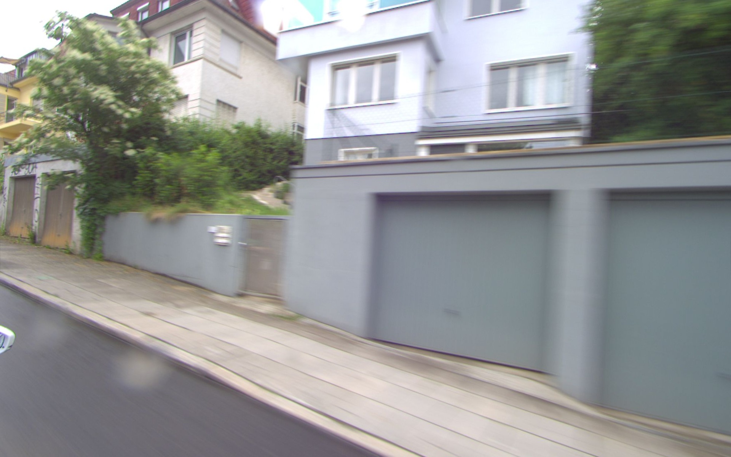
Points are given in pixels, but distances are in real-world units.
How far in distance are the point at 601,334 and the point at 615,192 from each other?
161cm

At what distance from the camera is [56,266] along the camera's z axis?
8108 millimetres

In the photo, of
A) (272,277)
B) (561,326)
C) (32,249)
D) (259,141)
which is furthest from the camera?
(259,141)

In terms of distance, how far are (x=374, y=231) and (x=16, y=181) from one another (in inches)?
566

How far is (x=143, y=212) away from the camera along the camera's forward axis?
859cm

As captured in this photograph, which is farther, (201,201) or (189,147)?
(189,147)

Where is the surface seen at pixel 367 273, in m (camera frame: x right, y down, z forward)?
(0.00, 0.51, 5.77)

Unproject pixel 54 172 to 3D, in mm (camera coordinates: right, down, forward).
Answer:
(-9122, -1861, 10956)

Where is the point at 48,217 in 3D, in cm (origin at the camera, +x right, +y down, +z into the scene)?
(-975, -64, 1151)

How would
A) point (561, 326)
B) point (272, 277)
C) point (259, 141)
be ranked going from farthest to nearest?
1. point (259, 141)
2. point (272, 277)
3. point (561, 326)

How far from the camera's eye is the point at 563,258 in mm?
4476

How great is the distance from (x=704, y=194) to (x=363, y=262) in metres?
4.16

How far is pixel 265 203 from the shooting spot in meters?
11.4

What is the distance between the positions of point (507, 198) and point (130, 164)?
9.38m

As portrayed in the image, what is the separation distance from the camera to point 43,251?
10.6 meters

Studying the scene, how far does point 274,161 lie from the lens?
50.0ft

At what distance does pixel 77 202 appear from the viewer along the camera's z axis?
10.1 meters

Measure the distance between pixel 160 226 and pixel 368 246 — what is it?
5.28 metres

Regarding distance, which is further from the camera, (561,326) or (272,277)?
(272,277)

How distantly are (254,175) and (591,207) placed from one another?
12224 millimetres

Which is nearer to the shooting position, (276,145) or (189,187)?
(189,187)

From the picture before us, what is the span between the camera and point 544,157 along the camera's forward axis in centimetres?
463

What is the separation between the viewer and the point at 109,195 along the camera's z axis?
967cm
